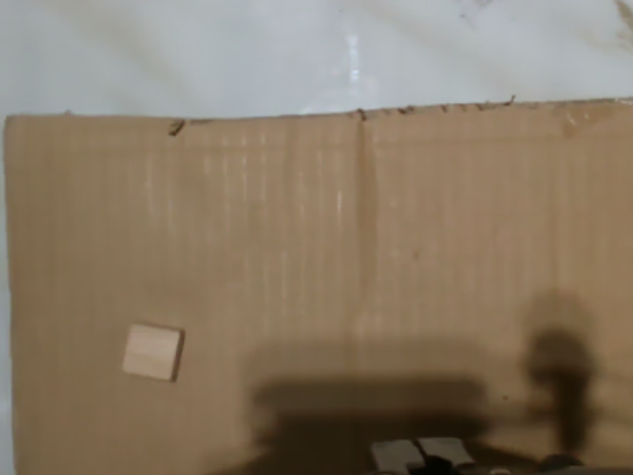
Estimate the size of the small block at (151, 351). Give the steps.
Actual size ≈ 2.2 cm
Edge pixels: (147, 377), (157, 326)
Size in pixels = √((157 − 147)² + (377 − 326)²) = 52 px
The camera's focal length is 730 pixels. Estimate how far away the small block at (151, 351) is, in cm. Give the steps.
Depth = focal length × actual size ÷ size in pixels = 730 × 2.2 ÷ 52 = 30.9 cm
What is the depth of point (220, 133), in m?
0.31
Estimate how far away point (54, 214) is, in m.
0.30
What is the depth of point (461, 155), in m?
0.31
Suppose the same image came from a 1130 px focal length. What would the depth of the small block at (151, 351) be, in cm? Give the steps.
Depth = focal length × actual size ÷ size in pixels = 1130 × 2.2 ÷ 52 = 47.8 cm
